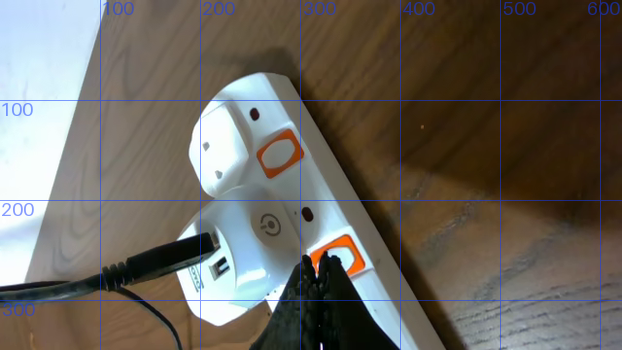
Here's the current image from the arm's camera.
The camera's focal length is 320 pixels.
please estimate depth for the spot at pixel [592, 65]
9cm.

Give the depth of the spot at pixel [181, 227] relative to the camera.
26cm.

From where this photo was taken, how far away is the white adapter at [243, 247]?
12cm.

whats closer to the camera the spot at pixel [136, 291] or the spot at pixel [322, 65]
The spot at pixel [322, 65].

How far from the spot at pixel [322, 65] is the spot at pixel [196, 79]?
11cm.

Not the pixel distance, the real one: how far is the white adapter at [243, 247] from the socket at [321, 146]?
6cm.

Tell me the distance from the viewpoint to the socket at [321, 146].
15cm.

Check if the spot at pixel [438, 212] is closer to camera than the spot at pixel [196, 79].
Yes.

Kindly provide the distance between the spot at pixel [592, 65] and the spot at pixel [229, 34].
18cm.

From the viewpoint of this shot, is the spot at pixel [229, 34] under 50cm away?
Yes.

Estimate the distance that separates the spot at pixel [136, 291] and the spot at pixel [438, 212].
35cm.

